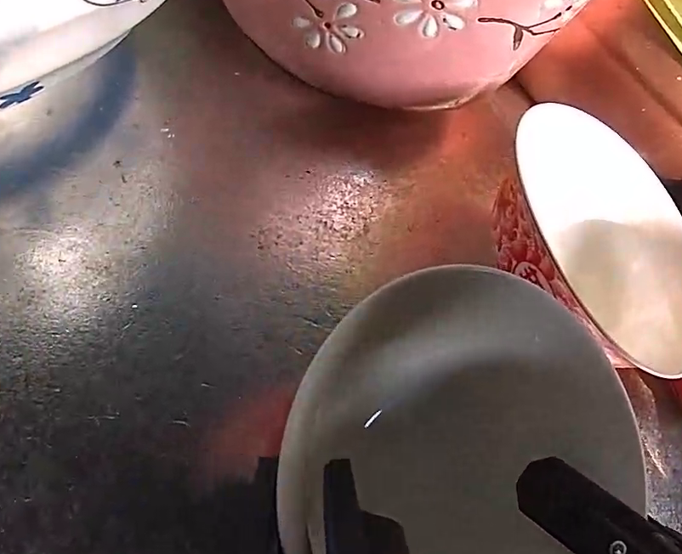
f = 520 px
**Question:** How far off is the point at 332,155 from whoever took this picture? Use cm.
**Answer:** About 19.9 cm from the camera.

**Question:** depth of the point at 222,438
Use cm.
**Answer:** Approximately 13.6 cm.

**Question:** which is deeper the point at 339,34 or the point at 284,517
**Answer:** The point at 339,34 is more distant.

